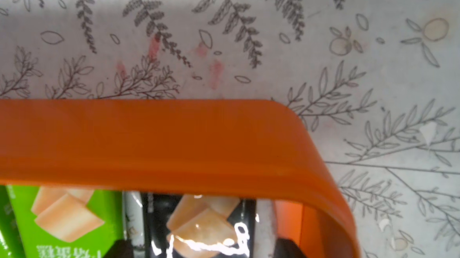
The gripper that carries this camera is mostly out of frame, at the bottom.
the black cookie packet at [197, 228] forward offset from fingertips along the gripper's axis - 0.3 inches.
